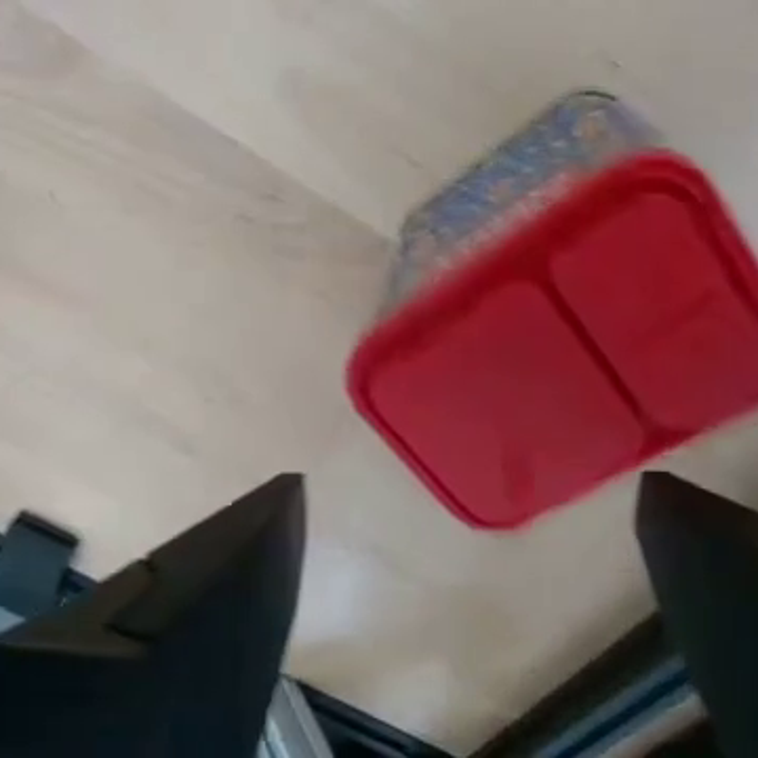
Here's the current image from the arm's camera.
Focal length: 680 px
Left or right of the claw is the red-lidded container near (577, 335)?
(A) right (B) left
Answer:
A
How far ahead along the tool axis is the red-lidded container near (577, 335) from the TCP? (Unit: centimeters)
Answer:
0.7 cm
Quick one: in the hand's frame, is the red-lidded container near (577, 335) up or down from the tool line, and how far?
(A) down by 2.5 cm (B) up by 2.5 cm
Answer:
B
